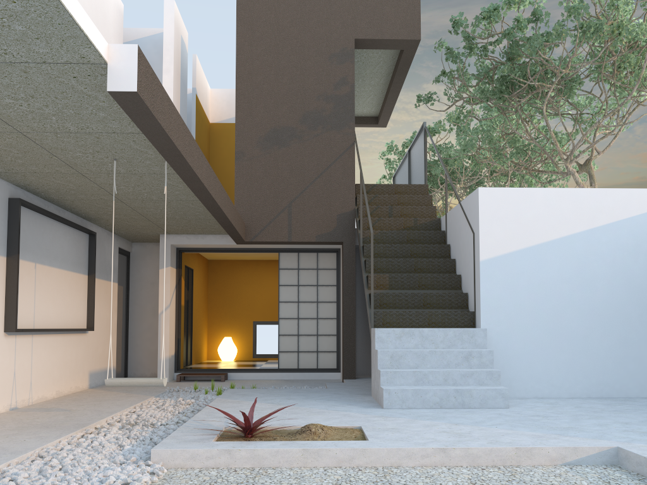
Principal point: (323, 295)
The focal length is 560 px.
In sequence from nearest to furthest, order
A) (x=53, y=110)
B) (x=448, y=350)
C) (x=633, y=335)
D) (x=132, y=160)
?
(x=53, y=110)
(x=132, y=160)
(x=448, y=350)
(x=633, y=335)

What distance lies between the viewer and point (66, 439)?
4080mm

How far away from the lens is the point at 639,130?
17956 millimetres

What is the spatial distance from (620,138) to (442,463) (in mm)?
18371

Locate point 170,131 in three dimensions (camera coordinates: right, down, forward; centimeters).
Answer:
(-100, -108, 367)

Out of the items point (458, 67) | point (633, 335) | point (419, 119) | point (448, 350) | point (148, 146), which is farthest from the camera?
point (419, 119)

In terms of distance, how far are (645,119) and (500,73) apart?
13.3m

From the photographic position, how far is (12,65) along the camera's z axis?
2961 millimetres

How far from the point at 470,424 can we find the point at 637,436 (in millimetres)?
1119

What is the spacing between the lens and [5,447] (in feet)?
12.2

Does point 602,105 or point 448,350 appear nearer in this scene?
point 448,350

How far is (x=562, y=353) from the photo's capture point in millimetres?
5919

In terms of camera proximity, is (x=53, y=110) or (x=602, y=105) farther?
(x=602, y=105)

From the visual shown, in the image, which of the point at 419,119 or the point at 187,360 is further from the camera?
the point at 419,119

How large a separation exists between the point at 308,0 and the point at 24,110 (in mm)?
5921

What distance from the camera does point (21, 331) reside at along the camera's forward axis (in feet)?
17.6

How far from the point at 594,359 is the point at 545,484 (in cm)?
337

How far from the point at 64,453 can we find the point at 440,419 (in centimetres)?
275

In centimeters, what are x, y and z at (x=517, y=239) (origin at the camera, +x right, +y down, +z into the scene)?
(207, -60, 597)

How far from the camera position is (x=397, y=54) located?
9086 millimetres

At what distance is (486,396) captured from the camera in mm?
5109

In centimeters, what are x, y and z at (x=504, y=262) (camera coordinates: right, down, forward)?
(193, -35, 596)

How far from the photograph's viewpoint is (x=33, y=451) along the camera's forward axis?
3.62m
